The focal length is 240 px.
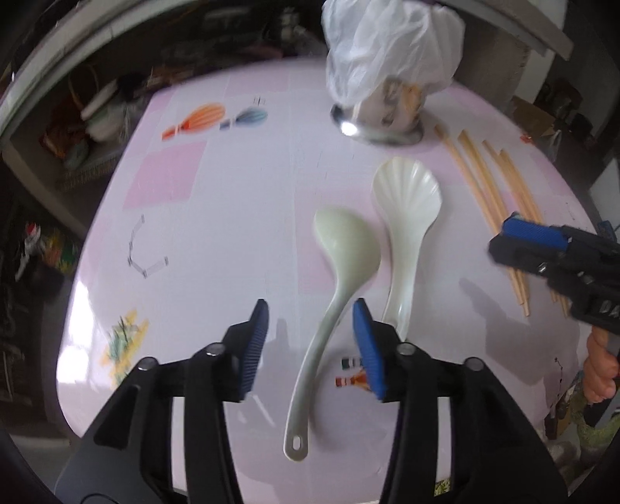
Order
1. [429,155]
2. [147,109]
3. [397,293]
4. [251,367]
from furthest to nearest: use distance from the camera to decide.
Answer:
[147,109]
[429,155]
[397,293]
[251,367]

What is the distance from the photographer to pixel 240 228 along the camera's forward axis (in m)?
0.19

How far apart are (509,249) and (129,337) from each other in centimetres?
27.4

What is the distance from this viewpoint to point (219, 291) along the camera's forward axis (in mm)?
162

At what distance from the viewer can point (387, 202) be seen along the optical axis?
194mm

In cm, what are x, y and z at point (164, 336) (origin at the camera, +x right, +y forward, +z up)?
(-11.0, 14.4, -6.7)

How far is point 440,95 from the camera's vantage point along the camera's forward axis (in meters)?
0.31

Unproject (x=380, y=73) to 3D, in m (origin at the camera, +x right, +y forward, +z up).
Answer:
(0.058, 0.156, 0.146)

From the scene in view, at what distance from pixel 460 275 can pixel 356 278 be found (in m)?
0.09

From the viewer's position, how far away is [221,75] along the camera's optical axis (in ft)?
1.04

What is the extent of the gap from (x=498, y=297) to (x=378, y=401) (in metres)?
0.14

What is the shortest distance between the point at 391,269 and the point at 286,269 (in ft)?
0.26

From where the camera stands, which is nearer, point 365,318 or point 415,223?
point 365,318

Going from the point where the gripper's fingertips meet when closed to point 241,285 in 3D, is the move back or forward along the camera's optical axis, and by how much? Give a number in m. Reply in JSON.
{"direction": "forward", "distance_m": 0.035}

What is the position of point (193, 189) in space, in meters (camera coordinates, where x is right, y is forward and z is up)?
(-0.116, 0.210, 0.057)

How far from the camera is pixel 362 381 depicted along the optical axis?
0.13 metres

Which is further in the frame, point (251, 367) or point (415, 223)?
point (415, 223)

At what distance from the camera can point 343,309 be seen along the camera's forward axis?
0.512 feet

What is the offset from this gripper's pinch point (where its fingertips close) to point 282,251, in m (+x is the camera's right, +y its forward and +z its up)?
(-0.022, 0.047, 0.032)

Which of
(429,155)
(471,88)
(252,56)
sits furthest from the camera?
(252,56)

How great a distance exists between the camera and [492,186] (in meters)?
0.21

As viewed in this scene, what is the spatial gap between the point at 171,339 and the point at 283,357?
3.36 inches

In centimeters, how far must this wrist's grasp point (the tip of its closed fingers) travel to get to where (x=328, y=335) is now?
3.1

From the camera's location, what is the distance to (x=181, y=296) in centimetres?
15.9

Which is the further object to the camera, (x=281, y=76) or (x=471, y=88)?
(x=471, y=88)

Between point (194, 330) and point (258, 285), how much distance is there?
59 mm

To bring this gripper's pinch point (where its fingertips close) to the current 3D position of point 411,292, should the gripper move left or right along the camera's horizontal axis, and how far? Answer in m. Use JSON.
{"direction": "right", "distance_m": 0.071}
